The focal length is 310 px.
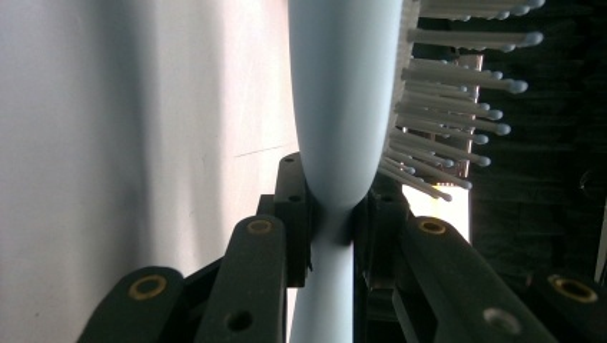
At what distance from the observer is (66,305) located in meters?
0.072

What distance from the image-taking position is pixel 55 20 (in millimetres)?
66

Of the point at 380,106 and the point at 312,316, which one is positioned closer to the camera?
the point at 380,106

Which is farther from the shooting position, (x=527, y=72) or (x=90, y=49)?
(x=527, y=72)

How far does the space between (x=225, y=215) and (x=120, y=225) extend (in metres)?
0.064

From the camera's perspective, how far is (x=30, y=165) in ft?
0.205

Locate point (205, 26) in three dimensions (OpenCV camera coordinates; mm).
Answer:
(-38, -58, 123)

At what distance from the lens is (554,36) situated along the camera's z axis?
2.098 meters

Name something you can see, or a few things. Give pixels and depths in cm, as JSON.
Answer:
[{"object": "hairbrush", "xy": [337, 129], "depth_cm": 6.9}]

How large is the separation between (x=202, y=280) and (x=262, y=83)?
144 mm

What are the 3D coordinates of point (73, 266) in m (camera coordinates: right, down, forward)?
(-0.054, 0.023, 0.073)

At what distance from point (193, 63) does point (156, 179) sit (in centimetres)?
4.7

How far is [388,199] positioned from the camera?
0.079 meters

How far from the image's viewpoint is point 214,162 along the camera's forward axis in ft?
0.441

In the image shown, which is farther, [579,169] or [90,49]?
[579,169]

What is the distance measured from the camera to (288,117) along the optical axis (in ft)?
0.806

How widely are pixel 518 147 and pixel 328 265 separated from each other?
267.3cm

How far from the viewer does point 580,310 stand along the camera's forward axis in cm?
5.1
